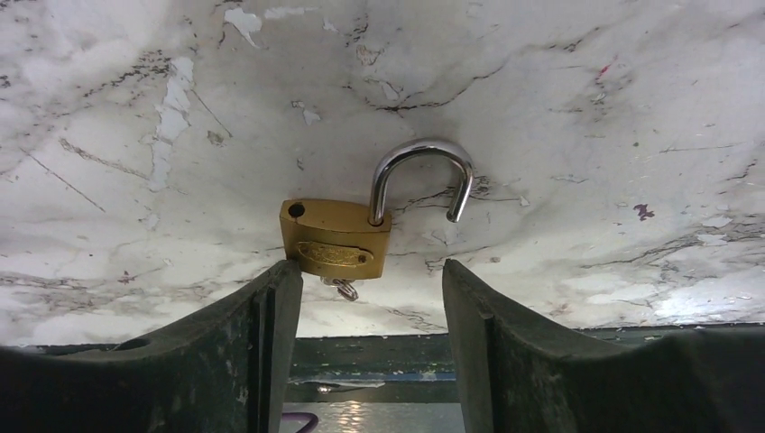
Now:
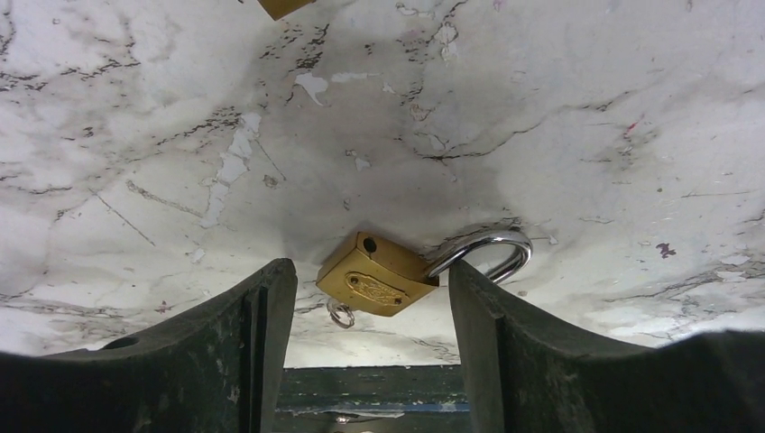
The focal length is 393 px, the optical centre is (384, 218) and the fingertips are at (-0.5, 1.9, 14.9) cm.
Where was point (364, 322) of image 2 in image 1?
[334, 291]
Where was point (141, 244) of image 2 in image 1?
[90, 210]
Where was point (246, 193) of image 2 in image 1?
[192, 152]
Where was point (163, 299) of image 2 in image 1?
[125, 269]
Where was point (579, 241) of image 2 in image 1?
[552, 202]
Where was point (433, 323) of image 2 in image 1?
[405, 291]
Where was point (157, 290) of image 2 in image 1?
[116, 260]
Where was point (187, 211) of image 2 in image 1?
[131, 173]
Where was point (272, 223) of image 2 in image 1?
[225, 185]
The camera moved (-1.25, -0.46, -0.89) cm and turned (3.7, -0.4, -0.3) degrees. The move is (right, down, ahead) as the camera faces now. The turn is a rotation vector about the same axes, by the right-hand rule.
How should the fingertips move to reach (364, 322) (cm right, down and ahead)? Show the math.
In image 1: (334, 291)
Lens distortion: small
Without the rotation = (334, 291) rotated by (-3.7, 0.4, 0.3) degrees = (336, 317)
Shift in x = 336 - 364 = -28 px
Pixels from centre = 336 - 384 = -48 px
Depth = (focal length * move right - pixels from centre * move ahead) / shift = (393 * (-1.25) - (-48) * (-0.89)) / (-28) = (-491.25 - 42.72) / (-28) = -533.97 / (-28) = 19.1 cm
Right of the camera = (x - centre x) * depth / focal length = (364 - 384) * 19.1 / 393 = -1.0 cm
Down from the camera = (y - centre y) * depth / focal length = (322 - 218) * 19.1 / 393 = 5.1 cm
From the fingertips = (right, down, depth) - fingertips = (-1.0, 5.1, 19.1) - (-0.5, 1.9, 14.9) = (-0.5, 3.2, 4.2) cm
Between the fingers? no
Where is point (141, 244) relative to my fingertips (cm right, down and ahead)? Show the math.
In image 1: (90, 210)
Lens distortion: small
Without the rotation = (90, 210) rotated by (-3.7, 0.4, 0.3) degrees = (94, 234)
Shift in x = 94 - 141 = -47 px
Pixels from centre = 94 - 384 = -290 px
Depth = (focal length * move right - pixels from centre * move ahead) / shift = (393 * (-1.25) - (-290) * (-0.89)) / (-47) = (-491.25 - 258.1) / (-47) = -749.35 / (-47) = 15.9 cm
Right of the camera ≈ -10.0 cm
Down from the camera ≈ 1.1 cm
From the fingertips = (right, down, depth) - fingertips = (-10.0, 1.1, 15.9) - (-0.5, 1.9, 14.9) = (-9.5, -0.8, 1.0) cm
Between the fingers? no
